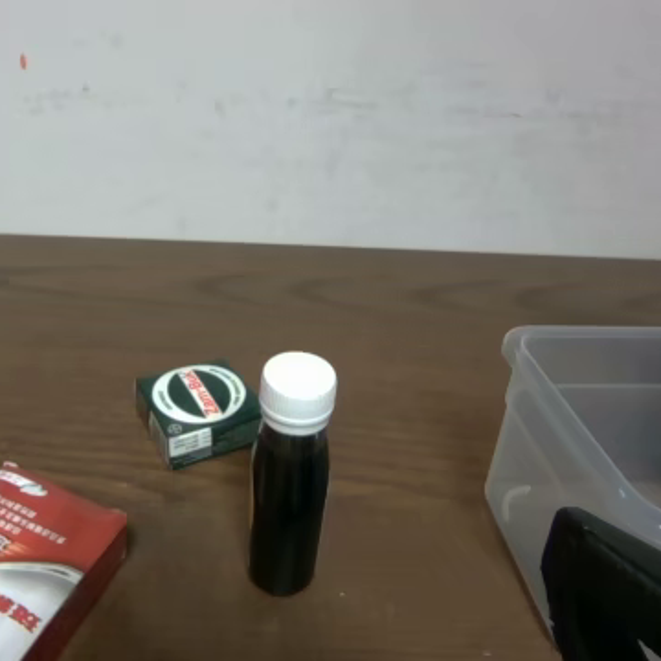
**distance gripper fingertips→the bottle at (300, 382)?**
approximately 0.136m

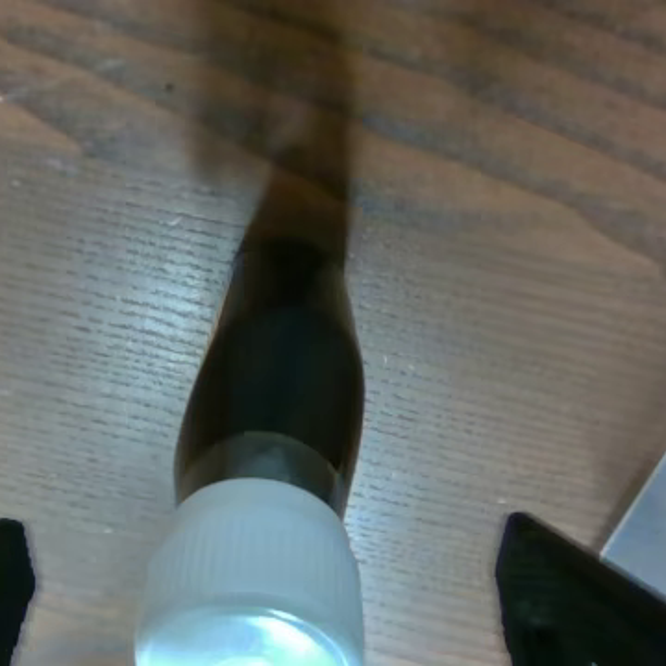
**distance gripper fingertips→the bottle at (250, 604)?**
approximately 0.028m

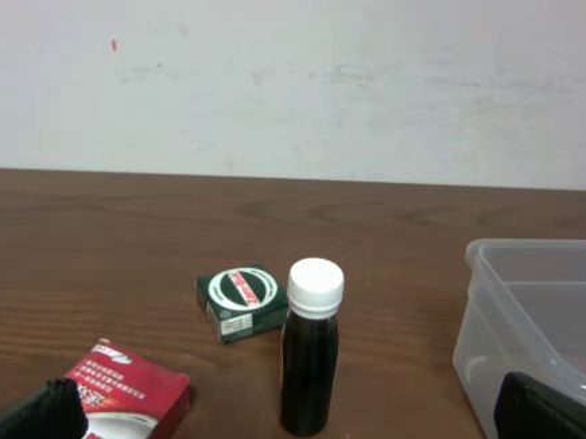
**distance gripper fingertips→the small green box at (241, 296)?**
approximately 0.256m

